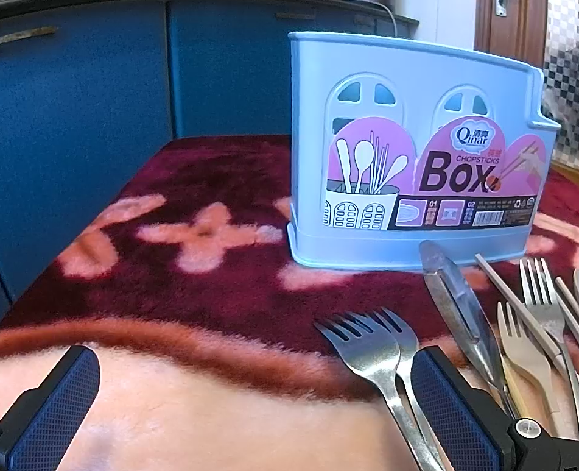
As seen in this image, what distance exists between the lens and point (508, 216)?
0.233m

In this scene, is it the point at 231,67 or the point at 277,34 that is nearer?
the point at 231,67

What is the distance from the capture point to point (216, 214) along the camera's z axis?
0.292m

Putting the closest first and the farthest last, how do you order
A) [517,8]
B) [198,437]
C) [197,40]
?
[198,437] → [197,40] → [517,8]

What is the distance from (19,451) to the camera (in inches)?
2.05

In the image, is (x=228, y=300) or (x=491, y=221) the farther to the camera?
(x=491, y=221)

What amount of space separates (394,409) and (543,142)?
202mm

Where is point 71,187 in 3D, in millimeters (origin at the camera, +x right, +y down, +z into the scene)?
(-337, -76, 511)

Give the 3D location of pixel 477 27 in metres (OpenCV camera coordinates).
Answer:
(0.782, -0.842, 1.226)

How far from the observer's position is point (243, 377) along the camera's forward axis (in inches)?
5.88

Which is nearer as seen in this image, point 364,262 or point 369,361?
point 369,361

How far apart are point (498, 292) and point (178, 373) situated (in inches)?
7.34

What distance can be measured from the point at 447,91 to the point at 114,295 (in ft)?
0.711

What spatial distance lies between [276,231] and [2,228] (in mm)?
434

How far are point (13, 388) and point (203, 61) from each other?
649 millimetres

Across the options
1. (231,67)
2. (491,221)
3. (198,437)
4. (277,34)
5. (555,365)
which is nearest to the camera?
(198,437)

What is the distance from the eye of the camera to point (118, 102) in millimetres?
530

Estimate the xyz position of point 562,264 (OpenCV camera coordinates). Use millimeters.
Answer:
(217, 21, 239)

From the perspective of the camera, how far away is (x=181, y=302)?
0.627 feet

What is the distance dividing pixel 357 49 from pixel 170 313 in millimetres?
165

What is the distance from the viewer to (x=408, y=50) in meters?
0.173

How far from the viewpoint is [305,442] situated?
12.4 cm

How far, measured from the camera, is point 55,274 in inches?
8.15
